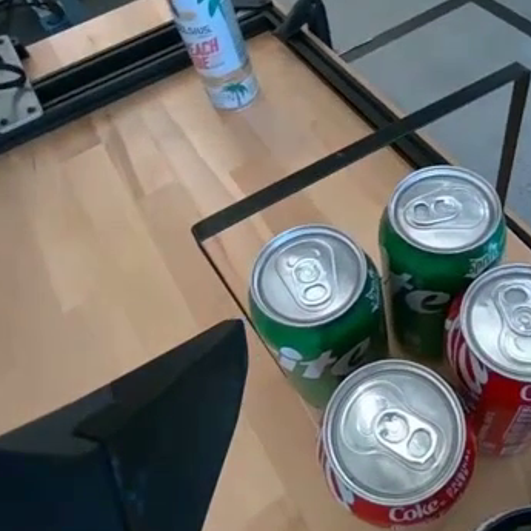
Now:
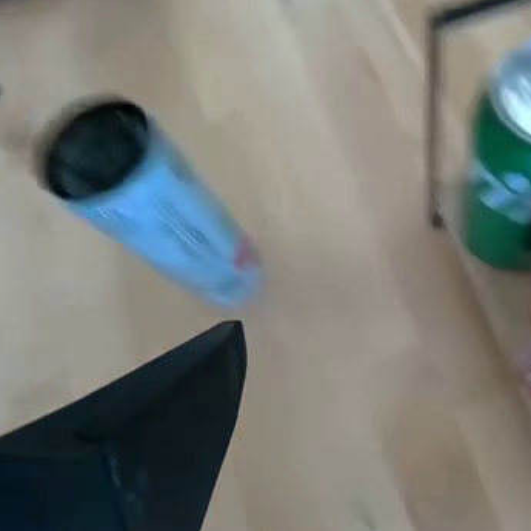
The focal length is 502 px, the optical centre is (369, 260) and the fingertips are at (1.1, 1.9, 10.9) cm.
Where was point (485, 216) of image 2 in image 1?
[293, 376]
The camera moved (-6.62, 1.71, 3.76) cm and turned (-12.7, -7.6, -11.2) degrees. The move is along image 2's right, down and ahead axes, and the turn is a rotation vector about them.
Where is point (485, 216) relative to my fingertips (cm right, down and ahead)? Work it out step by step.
In image 1: (293, 376)
Lens distortion: small
Without the rotation = (293, 376) rotated by (12.7, 7.6, 11.2) degrees = (351, 253)
Shift in x = 351 − 485 = -134 px
Pixels from centre = 351 − 369 = -18 px
Depth = (focal length × move right − pixels from centre × move ahead) ÷ shift = (502 × (-6.62) − (-18) × 3.76) ÷ (-134) = (-3323.24 − (-67.68)) ÷ (-134) = -3255.56 ÷ (-134) = 24.3 cm
Right of the camera = (x − centre x) × depth ÷ focal length = (485 − 369) × 24.3 ÷ 502 = 5.6 cm
Down from the camera = (y − centre y) × depth ÷ focal length = (216 − 260) × 24.3 ÷ 502 = -2.1 cm
Offset = (right, down, depth) − fingertips = (5.6, -2.1, 24.3) − (1.1, 1.9, 10.9) = (4.5, -4.0, 13.4) cm
Between the fingers? no
